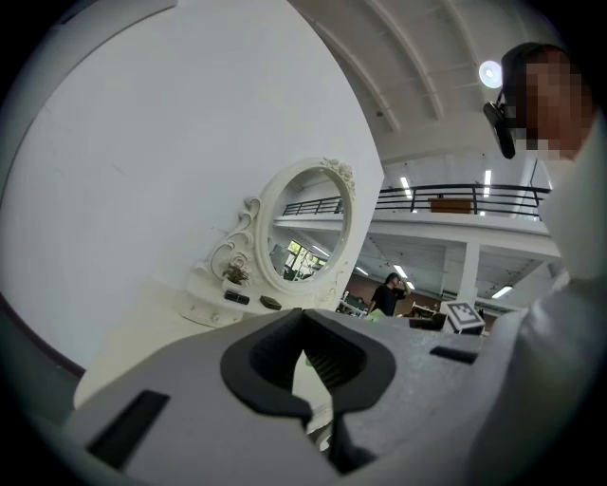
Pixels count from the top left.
Operator: what is distance of point [181, 213] to the camera
[inches] No need to be exact.
Robot: 15
Operator: Give me the depth of point [421, 199]. [inches] No need to be exact.
Robot: 106
Operator: Give an estimate of the distance between point [421, 199] and point [355, 247]. [inches] No need to be exact.
Robot: 126
Operator: Camera-to-point [350, 229] range (inches)? No need to be exact.
Robot: 31
